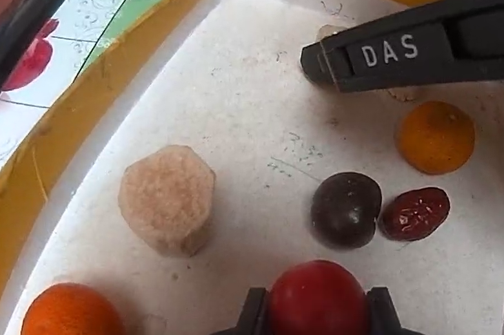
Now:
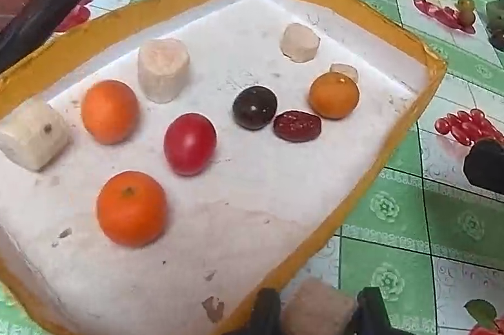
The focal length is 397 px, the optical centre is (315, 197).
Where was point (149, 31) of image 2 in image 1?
[137, 77]
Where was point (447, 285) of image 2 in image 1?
out of view
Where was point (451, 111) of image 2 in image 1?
out of view
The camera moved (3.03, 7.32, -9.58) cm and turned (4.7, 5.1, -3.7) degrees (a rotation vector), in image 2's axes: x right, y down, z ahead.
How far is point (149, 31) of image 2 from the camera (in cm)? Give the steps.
Same point in image 1: (137, 77)
Lens distortion: too large to triangulate
Depth by eye ≈ 24.6 cm
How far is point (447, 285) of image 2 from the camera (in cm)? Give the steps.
Same point in image 1: out of view, so can't triangulate
Depth by eye ≈ 22.1 cm
